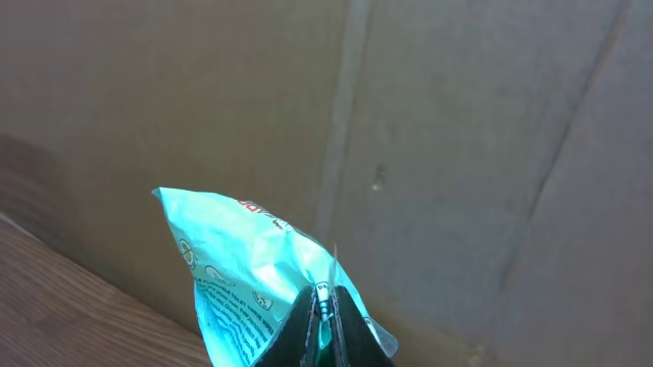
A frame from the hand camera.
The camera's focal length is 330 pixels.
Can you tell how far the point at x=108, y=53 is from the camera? 13.5 in
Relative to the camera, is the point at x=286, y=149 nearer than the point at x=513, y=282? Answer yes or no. no
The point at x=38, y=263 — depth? 17.4 in
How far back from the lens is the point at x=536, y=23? 7.3 in
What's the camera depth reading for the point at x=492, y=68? 7.8 in
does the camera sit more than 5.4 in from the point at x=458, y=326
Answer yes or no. yes
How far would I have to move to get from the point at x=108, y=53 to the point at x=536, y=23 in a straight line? 15.0 in
